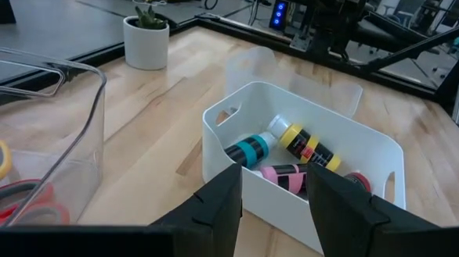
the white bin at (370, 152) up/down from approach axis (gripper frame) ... 0.07m down
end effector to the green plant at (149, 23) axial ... 0.37m
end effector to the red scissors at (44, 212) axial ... 0.07m
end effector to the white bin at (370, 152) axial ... 0.18m
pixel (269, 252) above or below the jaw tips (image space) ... below
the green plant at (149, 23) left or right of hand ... left
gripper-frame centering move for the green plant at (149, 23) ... 0.19m left, 0.08m up
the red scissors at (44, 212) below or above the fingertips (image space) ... below
